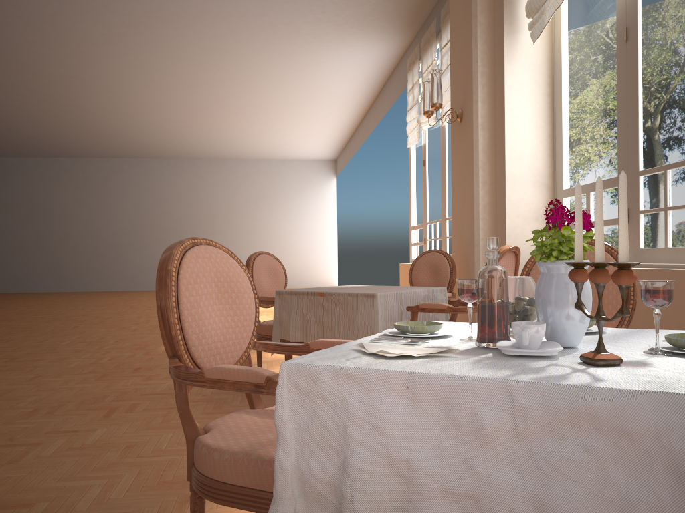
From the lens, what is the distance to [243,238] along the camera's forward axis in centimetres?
1826

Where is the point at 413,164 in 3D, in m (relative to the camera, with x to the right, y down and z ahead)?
(0.98, -1.37, 8.17)

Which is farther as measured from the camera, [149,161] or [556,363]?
[149,161]

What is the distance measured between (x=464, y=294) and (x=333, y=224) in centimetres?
1738

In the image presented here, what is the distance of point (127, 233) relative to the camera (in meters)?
17.9

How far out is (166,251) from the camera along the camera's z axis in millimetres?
1582

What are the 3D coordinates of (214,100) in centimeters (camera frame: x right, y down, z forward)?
(-250, -319, 1156)

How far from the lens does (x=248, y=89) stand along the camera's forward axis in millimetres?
10872

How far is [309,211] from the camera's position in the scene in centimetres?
1851

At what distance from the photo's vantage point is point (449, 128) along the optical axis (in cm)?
651

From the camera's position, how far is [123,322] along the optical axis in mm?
8435

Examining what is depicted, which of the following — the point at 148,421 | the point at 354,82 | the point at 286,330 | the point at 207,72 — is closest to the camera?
the point at 148,421

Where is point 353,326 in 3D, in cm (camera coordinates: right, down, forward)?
(6, 35, 332)

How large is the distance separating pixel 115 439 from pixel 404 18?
660 centimetres

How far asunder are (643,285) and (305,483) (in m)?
0.71

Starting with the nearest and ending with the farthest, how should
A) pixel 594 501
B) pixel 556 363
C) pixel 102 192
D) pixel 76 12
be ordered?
pixel 594 501 → pixel 556 363 → pixel 76 12 → pixel 102 192

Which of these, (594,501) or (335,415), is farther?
(335,415)

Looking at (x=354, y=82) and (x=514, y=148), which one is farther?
(x=354, y=82)

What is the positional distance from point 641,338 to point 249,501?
3.07 feet

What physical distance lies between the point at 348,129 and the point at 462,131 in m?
10.1

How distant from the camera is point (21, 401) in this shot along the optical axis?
12.2 ft

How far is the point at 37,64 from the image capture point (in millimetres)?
9341

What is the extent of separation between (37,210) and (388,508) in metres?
19.0
